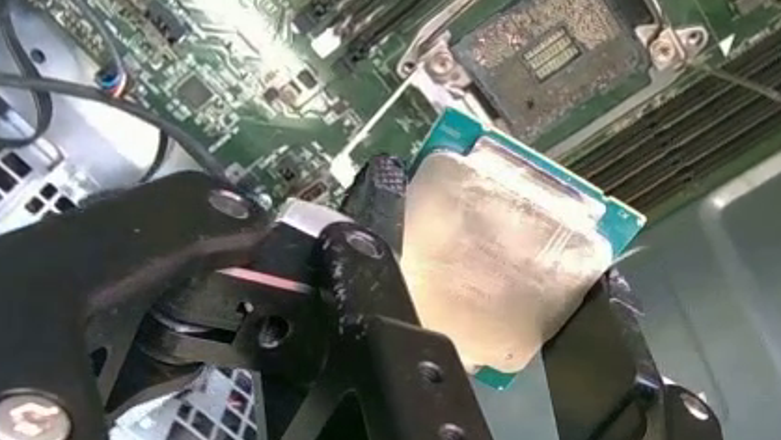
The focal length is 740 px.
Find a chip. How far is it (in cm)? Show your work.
Location: (560, 49)
Edge pixels: (489, 98), (616, 7)
Apparent span = √((616 - 489)² + (98 - 7)²) = 156 px
True span ≈ 5.7 cm
Depth = focal length · true span / apparent span = 740 · 5.7 / 156 = 27.0 cm
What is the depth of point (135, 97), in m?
0.294
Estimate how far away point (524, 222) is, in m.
0.140
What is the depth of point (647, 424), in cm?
11.6
